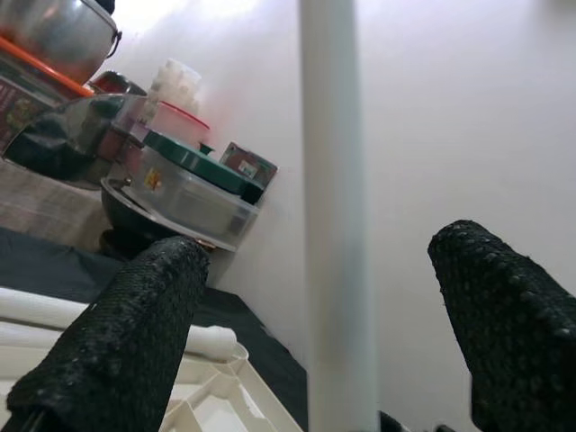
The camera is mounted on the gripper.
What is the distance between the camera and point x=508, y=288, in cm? roughly 7.0 cm
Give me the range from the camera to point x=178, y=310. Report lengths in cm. roughly 8.2 cm
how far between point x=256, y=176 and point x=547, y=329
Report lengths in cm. roughly 112.5 cm
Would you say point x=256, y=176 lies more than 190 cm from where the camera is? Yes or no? no
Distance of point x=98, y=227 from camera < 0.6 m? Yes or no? no
